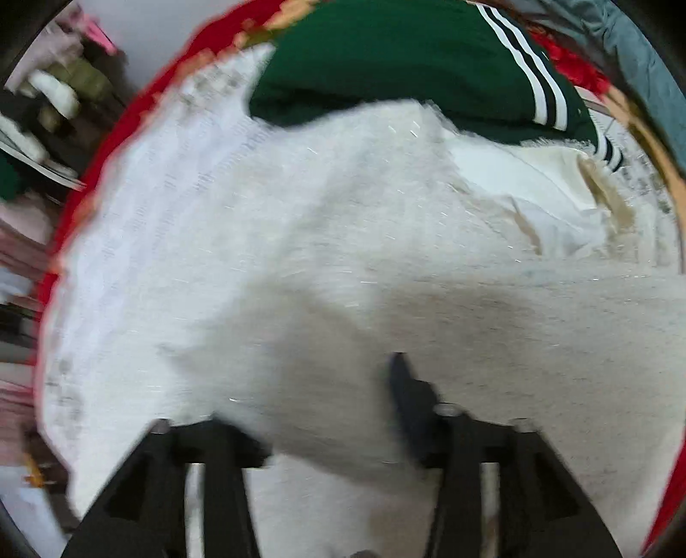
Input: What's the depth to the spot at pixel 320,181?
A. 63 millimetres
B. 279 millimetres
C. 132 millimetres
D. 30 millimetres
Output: C.
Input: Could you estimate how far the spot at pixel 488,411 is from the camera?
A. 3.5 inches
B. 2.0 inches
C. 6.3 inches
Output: A.
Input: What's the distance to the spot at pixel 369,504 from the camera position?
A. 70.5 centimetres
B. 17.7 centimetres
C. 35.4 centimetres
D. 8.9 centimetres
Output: D.
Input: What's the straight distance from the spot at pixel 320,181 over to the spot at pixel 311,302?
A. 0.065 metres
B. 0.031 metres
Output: A.
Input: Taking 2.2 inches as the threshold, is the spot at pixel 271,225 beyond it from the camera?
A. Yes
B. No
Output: A.
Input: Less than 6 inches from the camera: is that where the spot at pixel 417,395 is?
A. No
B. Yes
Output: B.
